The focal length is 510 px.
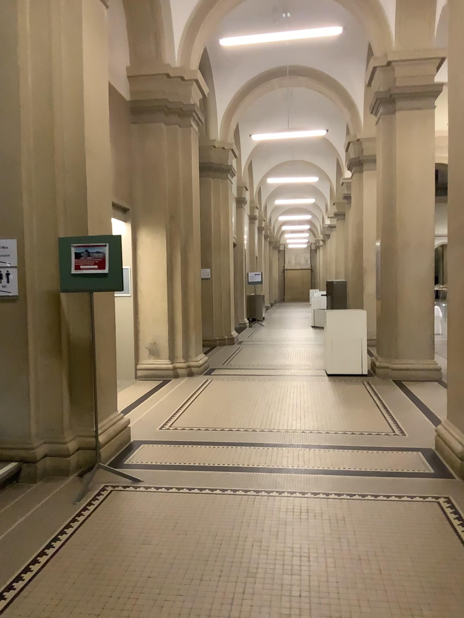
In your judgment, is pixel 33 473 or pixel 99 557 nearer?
pixel 99 557

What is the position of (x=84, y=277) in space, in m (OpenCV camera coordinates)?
(-1.06, -0.21, 3.67)

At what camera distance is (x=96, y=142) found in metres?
4.25

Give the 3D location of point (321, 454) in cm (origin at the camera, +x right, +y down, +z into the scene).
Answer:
(73, 122, 426)

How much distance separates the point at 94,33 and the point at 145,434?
348 centimetres

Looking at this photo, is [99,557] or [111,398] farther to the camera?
[111,398]

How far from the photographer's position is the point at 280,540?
288 cm

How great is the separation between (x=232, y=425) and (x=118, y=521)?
1960 mm

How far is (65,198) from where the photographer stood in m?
4.04

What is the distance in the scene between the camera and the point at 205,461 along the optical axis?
13.6ft

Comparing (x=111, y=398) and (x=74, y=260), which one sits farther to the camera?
(x=111, y=398)

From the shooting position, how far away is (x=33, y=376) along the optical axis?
13.0 ft

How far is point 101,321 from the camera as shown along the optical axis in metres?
4.24

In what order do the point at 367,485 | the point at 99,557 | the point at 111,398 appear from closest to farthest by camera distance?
the point at 99,557
the point at 367,485
the point at 111,398

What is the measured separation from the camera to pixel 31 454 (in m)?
3.90

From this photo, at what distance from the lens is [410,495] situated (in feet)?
11.3

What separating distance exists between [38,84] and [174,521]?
3.29 metres

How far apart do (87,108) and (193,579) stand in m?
3.50

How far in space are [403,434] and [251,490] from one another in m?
1.74

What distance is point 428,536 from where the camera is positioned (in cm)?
290

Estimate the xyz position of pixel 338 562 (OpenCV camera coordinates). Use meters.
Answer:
(0.54, 1.32, 2.65)

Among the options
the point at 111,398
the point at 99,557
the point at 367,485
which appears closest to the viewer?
the point at 99,557

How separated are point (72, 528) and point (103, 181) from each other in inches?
107
